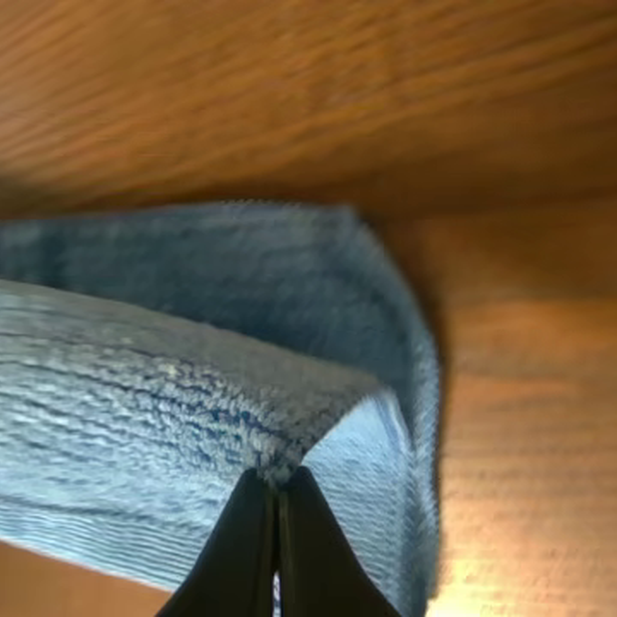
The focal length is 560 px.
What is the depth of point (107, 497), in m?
0.198
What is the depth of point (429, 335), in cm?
15.5
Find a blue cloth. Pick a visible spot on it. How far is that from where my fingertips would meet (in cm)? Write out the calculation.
Where the fingertips would meet: at (268, 510), depth: about 9.5 cm
Blue cloth: at (47, 419), depth: about 19.3 cm
Ahead = object depth - fingertip depth = 19.3 - 9.5 = 9.8 cm
Right of the fingertips: about -7.7 cm
Down from the fingertips: about 0.4 cm
Straight-line distance = sqrt(ahead^2 + right^2 + down^2) = sqrt(9.8^2 + (-7.7)^2 + 0.4^2) = 12.5 cm
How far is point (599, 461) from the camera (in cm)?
13.7
